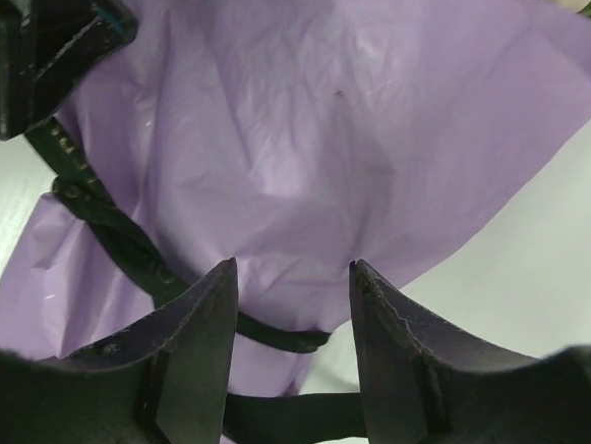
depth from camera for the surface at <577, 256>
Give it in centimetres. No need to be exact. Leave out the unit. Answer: 26
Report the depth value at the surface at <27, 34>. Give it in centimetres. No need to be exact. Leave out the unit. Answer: 12
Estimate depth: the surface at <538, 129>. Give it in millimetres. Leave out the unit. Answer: 154
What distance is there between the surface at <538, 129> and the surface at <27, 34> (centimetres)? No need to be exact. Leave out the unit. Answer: 16
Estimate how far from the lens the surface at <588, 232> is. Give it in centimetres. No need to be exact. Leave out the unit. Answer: 26
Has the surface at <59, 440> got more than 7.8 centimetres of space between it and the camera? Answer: nope
